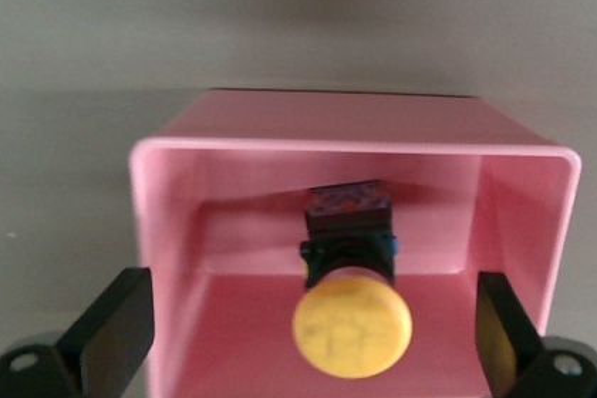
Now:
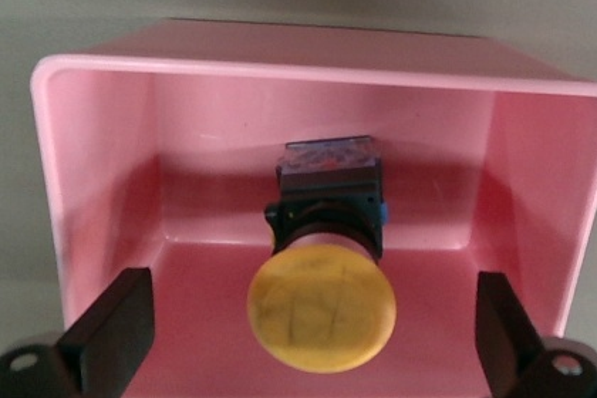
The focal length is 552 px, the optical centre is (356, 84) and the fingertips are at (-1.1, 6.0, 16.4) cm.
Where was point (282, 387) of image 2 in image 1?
[315, 392]
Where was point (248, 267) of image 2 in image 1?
[282, 294]
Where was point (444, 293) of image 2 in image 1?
[447, 311]
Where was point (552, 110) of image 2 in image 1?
[527, 163]
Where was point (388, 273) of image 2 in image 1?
[404, 296]
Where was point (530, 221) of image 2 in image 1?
[514, 250]
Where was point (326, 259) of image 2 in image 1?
[355, 288]
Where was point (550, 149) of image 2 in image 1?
[527, 195]
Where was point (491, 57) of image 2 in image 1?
[477, 121]
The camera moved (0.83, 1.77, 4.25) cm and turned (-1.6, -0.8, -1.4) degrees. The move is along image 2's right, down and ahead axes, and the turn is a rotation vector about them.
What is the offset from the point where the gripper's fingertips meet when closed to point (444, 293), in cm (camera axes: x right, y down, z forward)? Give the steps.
Match in image 1: (447, 311)
Lens distortion: small
With the camera's turn undone = (447, 311) rotated by (1.6, 0.8, 1.4) degrees = (449, 296)
Shift in x = 449 − 444 = 5 px, too small to triangulate
Depth by eye ≈ 21.2 cm
Right of the camera = (x − centre x) × depth ÷ focal length = (444 − 356) × 21.2 ÷ 552 = 3.4 cm
Down from the camera = (y − centre y) × depth ÷ focal length = (293 − 84) × 21.2 ÷ 552 = 8.0 cm
Offset = (right, down, depth) − fingertips = (3.4, 8.0, 21.2) − (-1.1, 6.0, 16.4) = (4.5, 2.0, 4.8) cm
Is that point where the fingertips would close? no
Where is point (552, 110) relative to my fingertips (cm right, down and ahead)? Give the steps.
Match in image 1: (527, 163)
Lens distortion: small
With the camera's turn undone = (527, 163) rotated by (1.6, 0.8, 1.4) degrees = (533, 152)
Shift in y = 152 − 110 = 42 px
Pixels from centre = 152 − 84 = 68 px
Depth = (focal length × move down − pixels from centre × move ahead) ÷ shift = (552 × 1.77 − 68 × 4.25) ÷ 42 = (977.04 − 289) ÷ 42 = 688.04 ÷ 42 = 16.4 cm
Right of the camera = (x − centre x) × depth ÷ focal length = (552 − 356) × 16.4 ÷ 552 = 5.8 cm
Down from the camera = (y − centre y) × depth ÷ focal length = (110 − 84) × 16.4 ÷ 552 = 0.8 cm
Offset = (right, down, depth) − fingertips = (5.8, 0.8, 16.4) − (-1.1, 6.0, 16.4) = (6.9, -5.2, 0.0) cm
Is that point where the fingertips would close? no
